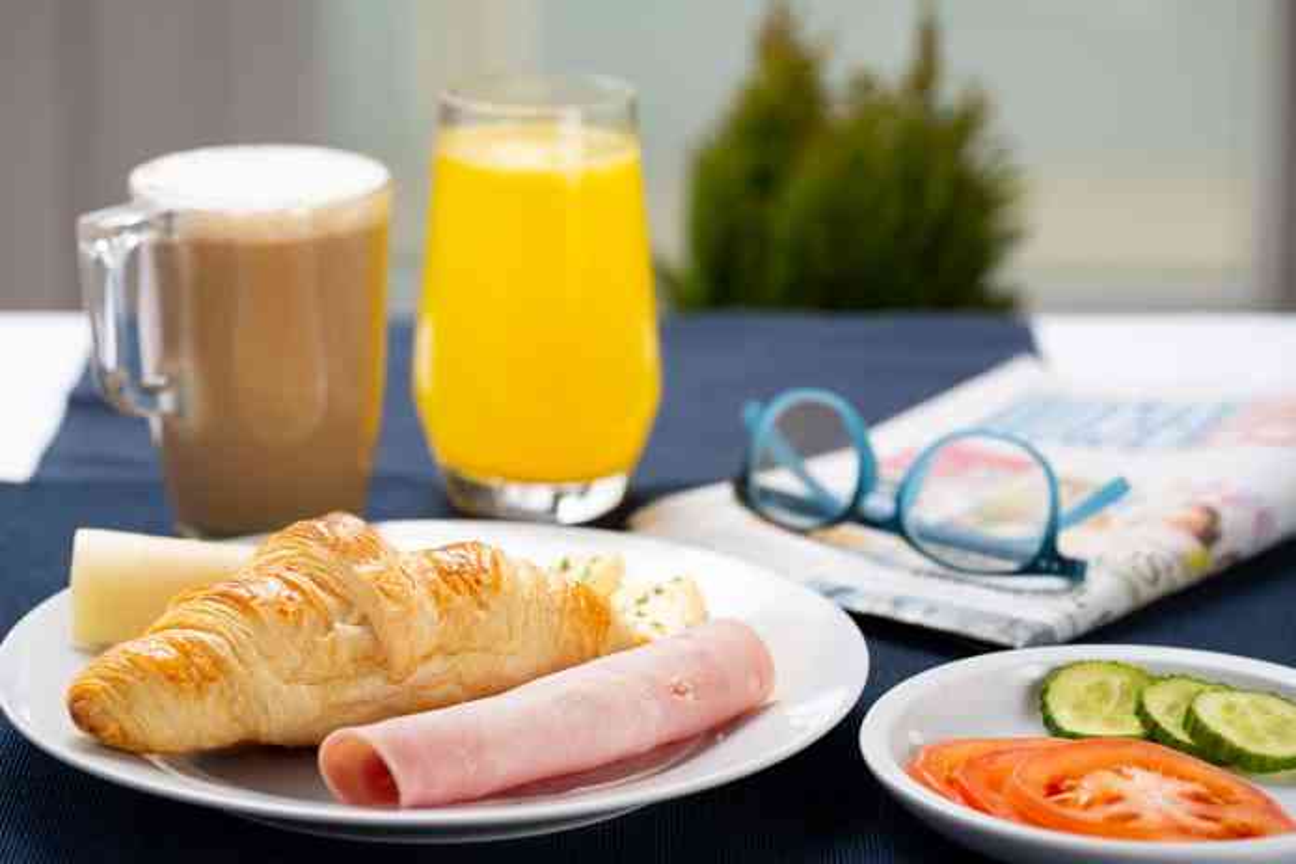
1. need width of the glass mug of coffee
88 millimeters
2. Does the glass of orange juice located at <537, 300> measure less than 50 millimeters from side to side? (yes/no)
no
3. Sanity check: how long is the glass of orange juice located at <537, 300> really?
138 millimeters
4. Give the true size of the croissant along its longest axis.
152 millimeters
5. In this picture, how far from the camera is the slice of cheese located at <138, 580>?
820 millimeters
6. How far does the slice of ham located at <553, 721> extend at its longest?
107 millimeters
